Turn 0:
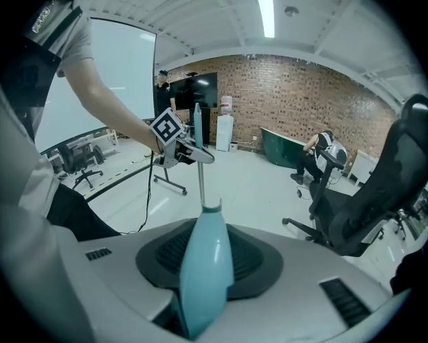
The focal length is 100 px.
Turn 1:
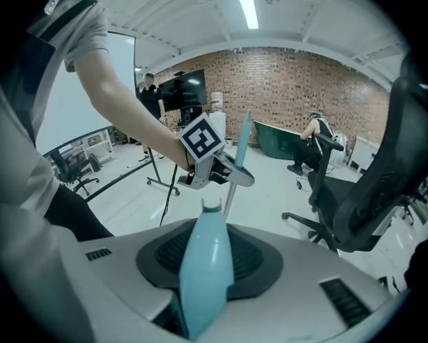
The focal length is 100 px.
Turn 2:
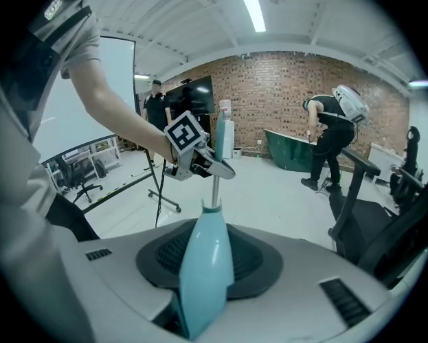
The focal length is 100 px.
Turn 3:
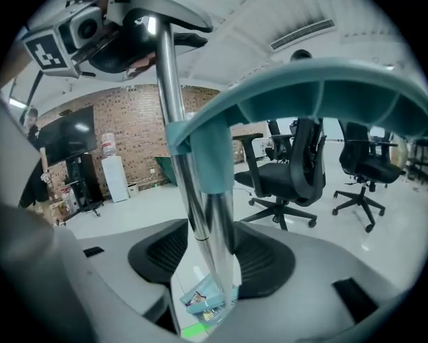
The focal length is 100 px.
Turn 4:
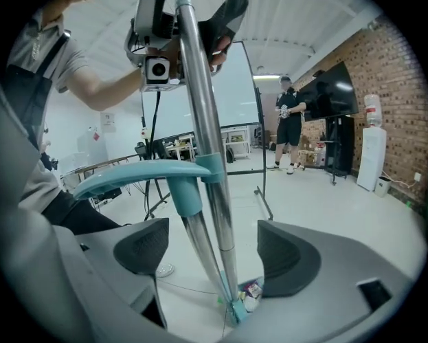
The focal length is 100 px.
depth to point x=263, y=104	3.7 metres
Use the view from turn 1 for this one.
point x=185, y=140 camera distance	0.2 metres
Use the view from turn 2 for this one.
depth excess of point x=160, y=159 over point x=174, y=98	0.7 metres
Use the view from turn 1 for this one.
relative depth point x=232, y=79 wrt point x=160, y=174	0.4 metres
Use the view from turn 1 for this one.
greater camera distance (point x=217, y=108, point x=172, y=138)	point x=217, y=108
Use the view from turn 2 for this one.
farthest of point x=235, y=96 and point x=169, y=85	point x=169, y=85
